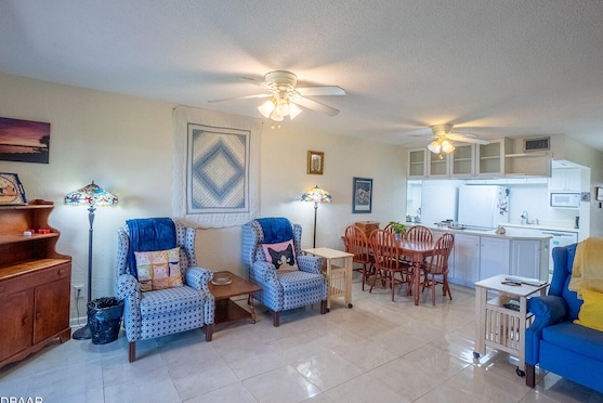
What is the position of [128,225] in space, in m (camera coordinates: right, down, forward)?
(-1.72, 0.24, 3.21)

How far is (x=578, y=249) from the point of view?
2580 mm

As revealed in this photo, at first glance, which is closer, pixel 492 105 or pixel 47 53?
pixel 47 53

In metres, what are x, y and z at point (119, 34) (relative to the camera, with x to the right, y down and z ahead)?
(-1.16, -1.07, 2.02)

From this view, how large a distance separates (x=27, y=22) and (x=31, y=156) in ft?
4.78

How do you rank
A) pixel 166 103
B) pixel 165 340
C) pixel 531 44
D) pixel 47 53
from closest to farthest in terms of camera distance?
pixel 531 44 → pixel 47 53 → pixel 165 340 → pixel 166 103

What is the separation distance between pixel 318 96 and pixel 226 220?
73.8 inches

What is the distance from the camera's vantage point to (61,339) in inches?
114

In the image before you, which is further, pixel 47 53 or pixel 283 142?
pixel 283 142

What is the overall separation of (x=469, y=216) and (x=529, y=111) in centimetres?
296

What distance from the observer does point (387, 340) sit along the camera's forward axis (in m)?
3.10

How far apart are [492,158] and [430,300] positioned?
2559 millimetres

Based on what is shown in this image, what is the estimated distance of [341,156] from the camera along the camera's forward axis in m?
5.26

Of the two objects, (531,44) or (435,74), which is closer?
(531,44)

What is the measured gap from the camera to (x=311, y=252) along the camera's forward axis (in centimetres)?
410

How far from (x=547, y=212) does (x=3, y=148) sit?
7.96m

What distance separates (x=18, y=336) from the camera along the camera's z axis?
2481 mm

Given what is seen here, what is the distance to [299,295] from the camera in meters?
3.51

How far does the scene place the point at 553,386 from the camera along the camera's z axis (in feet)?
7.86

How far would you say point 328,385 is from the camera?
2365 millimetres

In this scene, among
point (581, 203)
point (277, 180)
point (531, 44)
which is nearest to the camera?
point (531, 44)

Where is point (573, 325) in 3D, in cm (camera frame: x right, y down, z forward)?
(200, 91, 238)

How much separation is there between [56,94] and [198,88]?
52.5 inches
